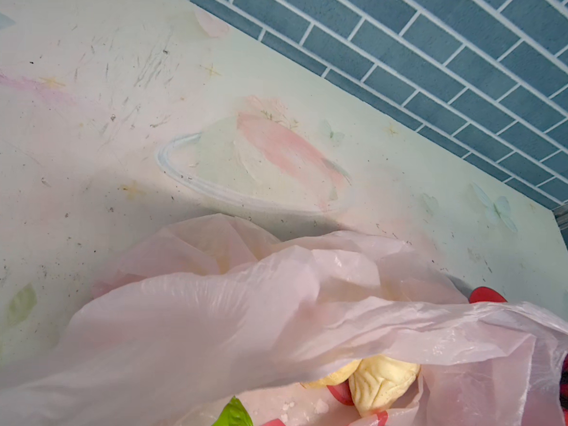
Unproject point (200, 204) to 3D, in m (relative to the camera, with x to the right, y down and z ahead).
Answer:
(-0.091, -0.006, 0.336)

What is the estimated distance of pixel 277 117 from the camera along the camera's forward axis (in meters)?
0.474

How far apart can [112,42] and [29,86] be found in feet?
0.390

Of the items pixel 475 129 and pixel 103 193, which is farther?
pixel 475 129

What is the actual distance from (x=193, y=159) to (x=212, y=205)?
57 mm

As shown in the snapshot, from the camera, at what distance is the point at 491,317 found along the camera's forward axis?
0.243 m

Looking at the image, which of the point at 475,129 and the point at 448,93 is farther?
the point at 475,129

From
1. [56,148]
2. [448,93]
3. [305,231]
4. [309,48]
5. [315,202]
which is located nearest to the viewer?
[56,148]

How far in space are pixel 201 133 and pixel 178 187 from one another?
0.083 metres

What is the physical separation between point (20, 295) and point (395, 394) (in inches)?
12.58

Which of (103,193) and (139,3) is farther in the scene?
(139,3)

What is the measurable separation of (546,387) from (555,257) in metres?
0.564

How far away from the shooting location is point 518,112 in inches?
26.12

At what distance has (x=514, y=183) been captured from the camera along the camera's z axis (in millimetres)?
797

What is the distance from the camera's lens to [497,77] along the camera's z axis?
2.027 ft

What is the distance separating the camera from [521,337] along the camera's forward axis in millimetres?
253

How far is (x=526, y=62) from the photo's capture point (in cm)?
59.8

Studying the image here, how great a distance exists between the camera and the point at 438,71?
60.9cm

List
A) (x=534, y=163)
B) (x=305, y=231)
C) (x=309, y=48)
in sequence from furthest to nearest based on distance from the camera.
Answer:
1. (x=534, y=163)
2. (x=309, y=48)
3. (x=305, y=231)

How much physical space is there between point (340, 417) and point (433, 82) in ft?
1.762

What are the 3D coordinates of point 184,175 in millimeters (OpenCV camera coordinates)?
(-110, -36, 343)

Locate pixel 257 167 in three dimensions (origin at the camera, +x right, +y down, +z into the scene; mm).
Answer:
(-36, -49, 407)

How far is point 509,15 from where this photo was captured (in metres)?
0.548
